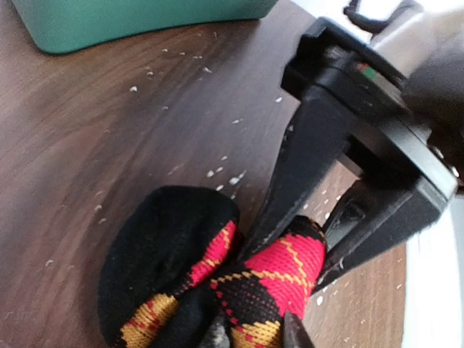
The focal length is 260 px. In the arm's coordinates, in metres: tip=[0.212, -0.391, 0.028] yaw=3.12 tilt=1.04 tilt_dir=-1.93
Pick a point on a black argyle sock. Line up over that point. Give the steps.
Black argyle sock: at (181, 266)
Spot straight below the gripper: (255, 324)
Offset right in the picture ≈ -0.029 m
Offset up in the picture ≈ 0.021 m
Picture right, in the arm's axes = (cos(yaw), sin(yaw)) = (cos(3.12), sin(3.12)) = (-1.000, 0.022)
Picture up, in the arm's axes = (-sin(yaw), cos(yaw)) = (-0.022, -1.000)
Move = offset right × picture right + offset up × picture up = -0.029 × (-1.000, 0.022) + 0.021 × (-0.022, -1.000) = (0.029, -0.022) m
New position = tip + move = (0.212, -0.391) + (0.029, -0.022) = (0.241, -0.413) m
Distance to move = √(0.029² + (-0.022)²) = 0.036 m
Lined up before moving (within 0.02 m)? 0.036 ≥ 0.02, so no
